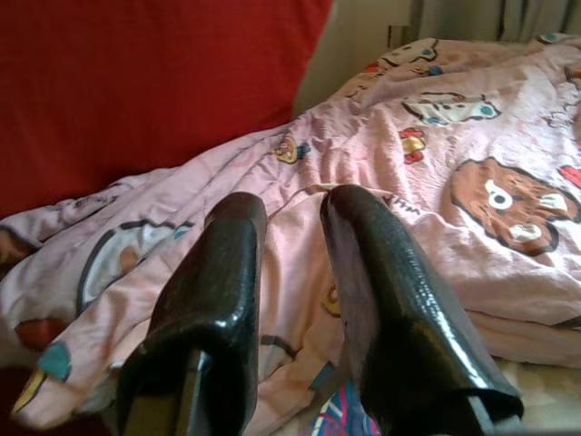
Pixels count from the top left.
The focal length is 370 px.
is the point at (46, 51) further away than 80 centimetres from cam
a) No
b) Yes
a
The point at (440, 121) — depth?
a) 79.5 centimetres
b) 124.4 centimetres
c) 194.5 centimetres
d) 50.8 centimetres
a
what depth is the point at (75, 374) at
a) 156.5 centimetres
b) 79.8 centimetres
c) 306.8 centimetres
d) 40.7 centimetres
d
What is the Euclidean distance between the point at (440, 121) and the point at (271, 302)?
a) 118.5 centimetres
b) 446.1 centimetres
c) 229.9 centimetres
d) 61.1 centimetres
d
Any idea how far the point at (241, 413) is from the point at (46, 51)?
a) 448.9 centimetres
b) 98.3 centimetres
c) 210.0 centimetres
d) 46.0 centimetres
d
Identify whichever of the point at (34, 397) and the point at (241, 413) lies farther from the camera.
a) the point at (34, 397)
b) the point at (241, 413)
a
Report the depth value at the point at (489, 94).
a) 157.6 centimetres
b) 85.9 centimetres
b
